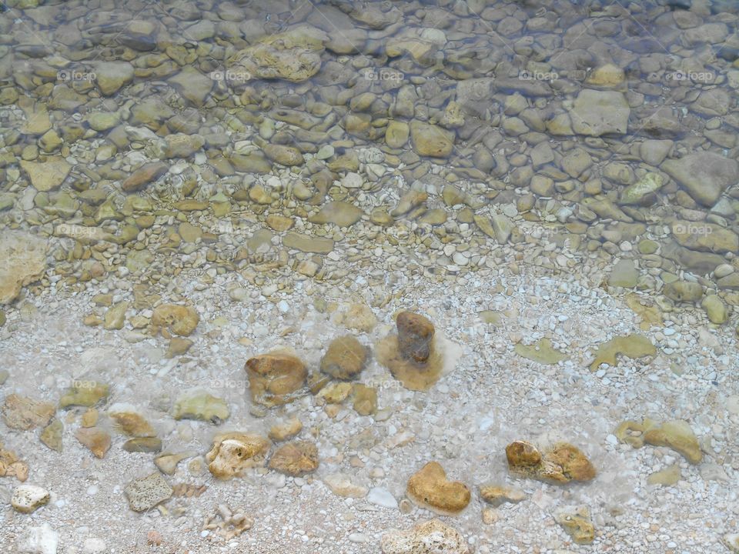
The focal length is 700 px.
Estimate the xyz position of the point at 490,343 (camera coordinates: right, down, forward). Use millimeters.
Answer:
(810, 445, 4703)

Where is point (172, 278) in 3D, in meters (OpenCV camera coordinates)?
(-1.41, 0.01, 5.04)

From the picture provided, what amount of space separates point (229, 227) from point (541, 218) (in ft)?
7.67

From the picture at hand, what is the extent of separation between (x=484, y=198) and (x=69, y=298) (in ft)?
10.2

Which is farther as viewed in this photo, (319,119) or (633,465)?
(319,119)

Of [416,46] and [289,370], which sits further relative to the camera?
[416,46]

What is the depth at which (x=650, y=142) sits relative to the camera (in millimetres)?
5445

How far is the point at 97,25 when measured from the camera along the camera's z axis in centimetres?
594

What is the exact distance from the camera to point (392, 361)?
4594 millimetres

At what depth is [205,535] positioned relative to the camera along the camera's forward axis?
385 cm

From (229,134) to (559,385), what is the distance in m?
3.16

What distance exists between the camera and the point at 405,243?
520 centimetres

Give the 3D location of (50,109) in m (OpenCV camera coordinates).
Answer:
(-2.57, -1.35, 5.66)

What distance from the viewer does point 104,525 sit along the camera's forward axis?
155 inches

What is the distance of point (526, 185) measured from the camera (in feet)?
17.7

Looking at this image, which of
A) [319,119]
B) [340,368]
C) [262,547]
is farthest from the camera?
[319,119]

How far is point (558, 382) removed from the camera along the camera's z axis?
453cm

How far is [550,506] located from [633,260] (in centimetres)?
198

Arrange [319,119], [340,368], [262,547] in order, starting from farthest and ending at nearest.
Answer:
1. [319,119]
2. [340,368]
3. [262,547]

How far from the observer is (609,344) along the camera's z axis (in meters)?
4.69

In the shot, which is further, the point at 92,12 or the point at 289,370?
the point at 92,12

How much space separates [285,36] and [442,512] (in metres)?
3.95

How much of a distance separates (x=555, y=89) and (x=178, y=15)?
3.22 meters
